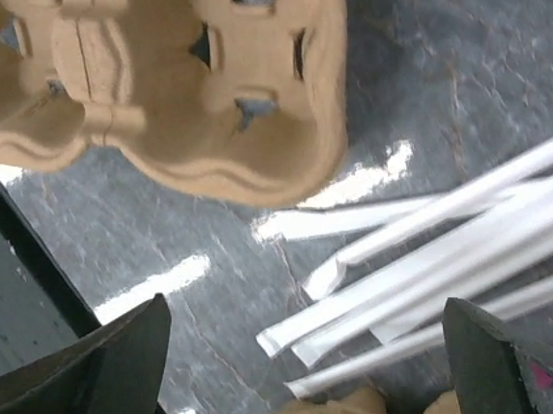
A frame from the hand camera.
fingertips to the brown cup carrier at (x=185, y=46) along approach axis - 12.7cm
the brown cup carrier at (x=185, y=46) left-right relation to gripper - left
